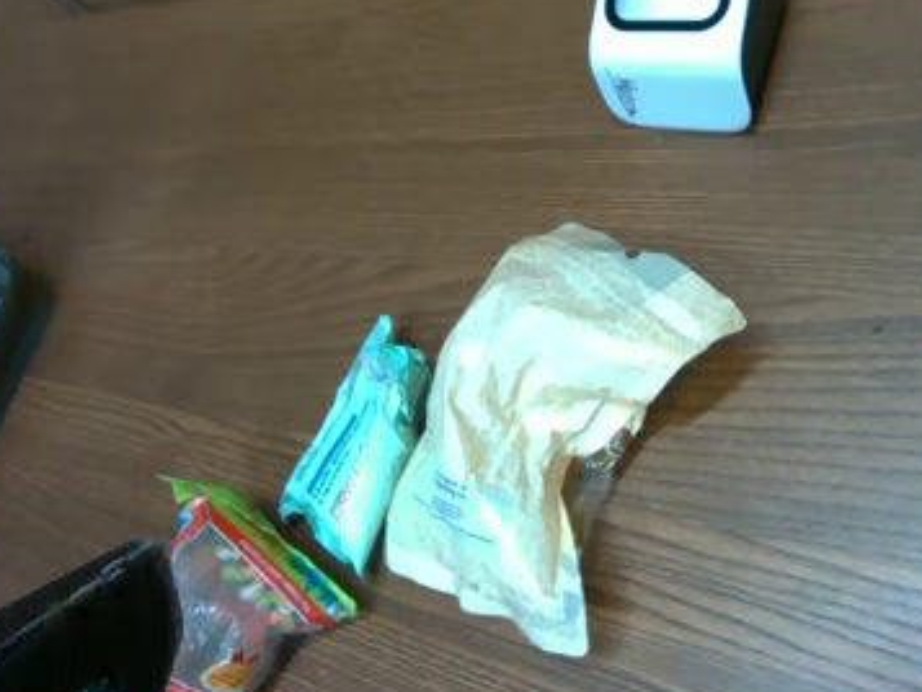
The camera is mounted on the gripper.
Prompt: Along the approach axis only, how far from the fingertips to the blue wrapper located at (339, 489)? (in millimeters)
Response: Estimated 288 mm.

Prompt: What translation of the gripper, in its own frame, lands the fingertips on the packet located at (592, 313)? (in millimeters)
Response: The fingertips will meet the packet located at (592, 313) after a gripper-frame move of 6 mm right, 109 mm down and 284 mm forward.

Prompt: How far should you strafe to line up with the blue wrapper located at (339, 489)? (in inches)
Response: Roughly 5.1 in left for the blue wrapper located at (339, 489).

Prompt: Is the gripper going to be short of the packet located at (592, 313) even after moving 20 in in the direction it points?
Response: no

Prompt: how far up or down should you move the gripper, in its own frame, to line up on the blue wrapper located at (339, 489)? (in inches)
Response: In the gripper's own frame, the vertical correction needed to align with the blue wrapper located at (339, 489) is 8.6 in down.

